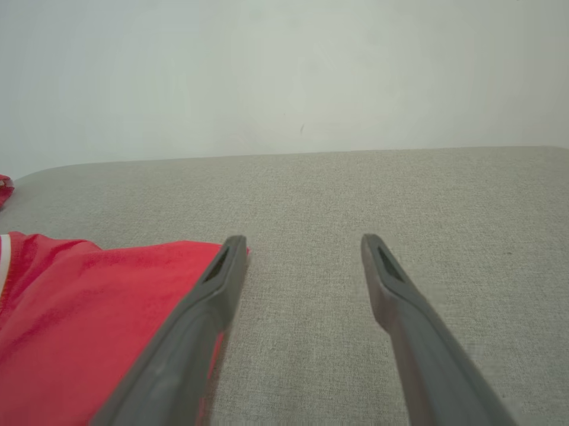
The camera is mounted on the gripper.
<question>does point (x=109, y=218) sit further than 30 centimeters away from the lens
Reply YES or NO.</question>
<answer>YES.</answer>
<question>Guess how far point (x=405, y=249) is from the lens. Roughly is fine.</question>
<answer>24 centimeters.</answer>
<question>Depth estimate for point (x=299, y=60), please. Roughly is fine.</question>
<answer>54 centimeters.</answer>
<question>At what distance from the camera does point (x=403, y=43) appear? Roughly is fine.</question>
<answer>49 centimeters.</answer>
